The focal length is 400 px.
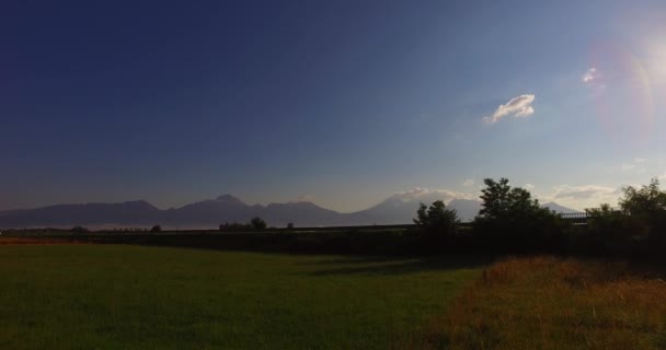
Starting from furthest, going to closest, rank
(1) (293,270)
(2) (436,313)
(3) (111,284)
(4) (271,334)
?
(1) (293,270) > (3) (111,284) > (2) (436,313) > (4) (271,334)

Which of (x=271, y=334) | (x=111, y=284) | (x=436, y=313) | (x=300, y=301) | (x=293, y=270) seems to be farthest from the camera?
(x=293, y=270)

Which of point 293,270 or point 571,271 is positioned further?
point 293,270

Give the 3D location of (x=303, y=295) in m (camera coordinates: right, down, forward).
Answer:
(-1.32, 5.50, 18.19)

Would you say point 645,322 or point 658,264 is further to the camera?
point 658,264

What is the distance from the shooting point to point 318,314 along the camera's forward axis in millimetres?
14359

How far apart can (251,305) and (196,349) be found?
572cm

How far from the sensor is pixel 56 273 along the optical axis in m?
27.1

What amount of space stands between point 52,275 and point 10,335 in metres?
17.5

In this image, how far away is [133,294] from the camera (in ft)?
61.3

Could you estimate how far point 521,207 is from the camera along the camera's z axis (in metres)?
50.0

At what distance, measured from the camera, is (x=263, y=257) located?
4703 cm

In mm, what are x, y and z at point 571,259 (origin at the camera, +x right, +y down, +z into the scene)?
(19674, 7010, 33031)

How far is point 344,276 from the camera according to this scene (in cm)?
2633

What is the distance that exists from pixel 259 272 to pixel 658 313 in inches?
889

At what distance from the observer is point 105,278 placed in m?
24.8

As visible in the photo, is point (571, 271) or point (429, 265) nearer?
point (571, 271)

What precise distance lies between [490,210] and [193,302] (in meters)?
44.1

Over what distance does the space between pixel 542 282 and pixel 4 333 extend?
71.9 feet

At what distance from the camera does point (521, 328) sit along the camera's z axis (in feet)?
38.8

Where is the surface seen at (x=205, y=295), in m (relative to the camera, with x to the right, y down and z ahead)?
(-5.87, 5.57, 18.39)

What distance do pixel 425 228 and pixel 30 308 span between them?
47.0 meters

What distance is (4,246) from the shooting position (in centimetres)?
6519
